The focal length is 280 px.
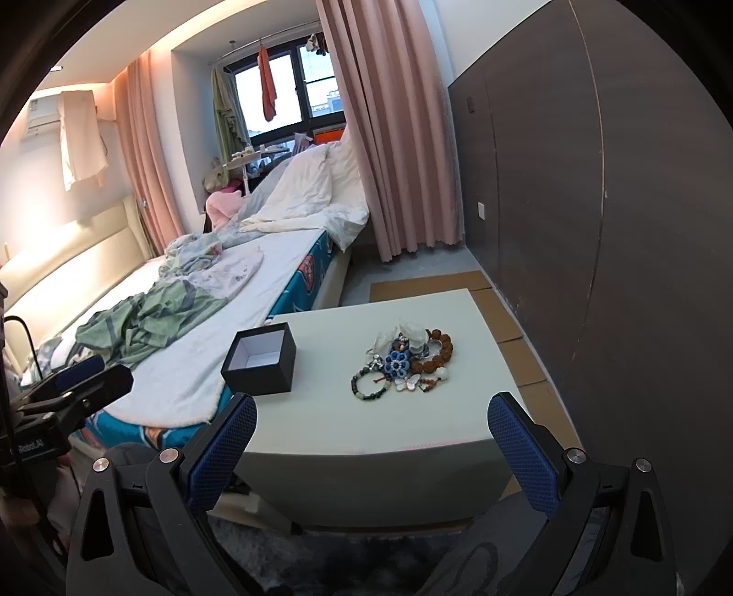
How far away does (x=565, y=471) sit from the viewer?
5.6cm

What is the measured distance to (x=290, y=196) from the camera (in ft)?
5.501

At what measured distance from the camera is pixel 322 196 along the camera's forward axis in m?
1.648

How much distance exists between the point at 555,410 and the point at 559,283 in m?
0.404

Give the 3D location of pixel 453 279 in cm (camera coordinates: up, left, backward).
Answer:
(20.5, -47.5, -156.1)

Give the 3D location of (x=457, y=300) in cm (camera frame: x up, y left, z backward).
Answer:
(3.2, -17.6, -55.0)

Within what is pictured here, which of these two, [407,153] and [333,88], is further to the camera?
[333,88]

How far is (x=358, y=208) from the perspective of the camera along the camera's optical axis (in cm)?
159.5

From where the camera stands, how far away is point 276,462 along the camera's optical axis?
328 millimetres

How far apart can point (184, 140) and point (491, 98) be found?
223.8 centimetres

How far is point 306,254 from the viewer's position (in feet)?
3.338

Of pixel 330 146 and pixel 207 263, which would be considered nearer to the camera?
pixel 207 263

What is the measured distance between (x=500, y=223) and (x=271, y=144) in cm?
244.1

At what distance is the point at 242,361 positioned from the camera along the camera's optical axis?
47.4cm

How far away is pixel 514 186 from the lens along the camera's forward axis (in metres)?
0.942

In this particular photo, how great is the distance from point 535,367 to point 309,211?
1311mm

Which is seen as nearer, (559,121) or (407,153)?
(559,121)
